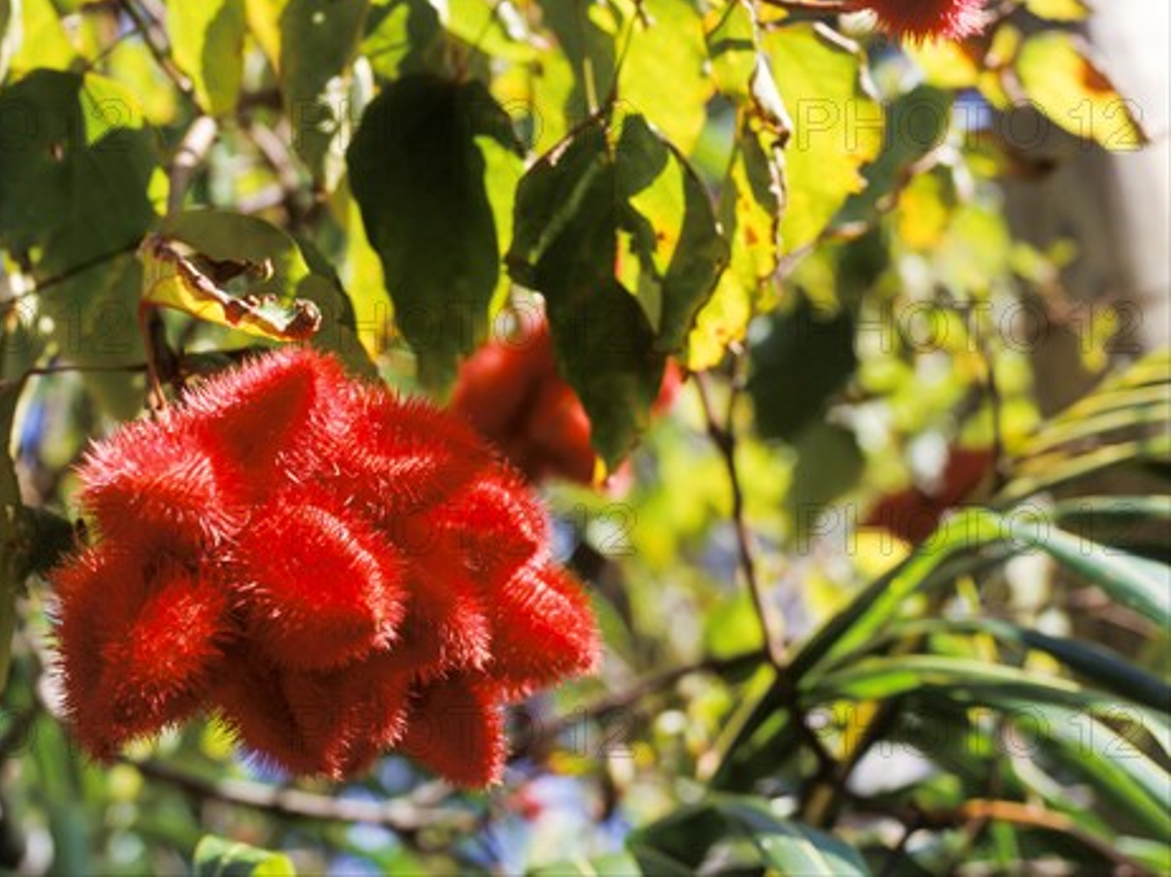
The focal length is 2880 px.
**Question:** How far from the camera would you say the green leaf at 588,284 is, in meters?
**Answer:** 0.867 m

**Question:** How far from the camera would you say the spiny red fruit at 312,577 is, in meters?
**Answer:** 0.709 m

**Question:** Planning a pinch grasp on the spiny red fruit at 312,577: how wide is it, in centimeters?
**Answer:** 13.0 cm

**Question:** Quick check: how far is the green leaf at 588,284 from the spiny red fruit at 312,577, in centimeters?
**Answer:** 18.7 cm

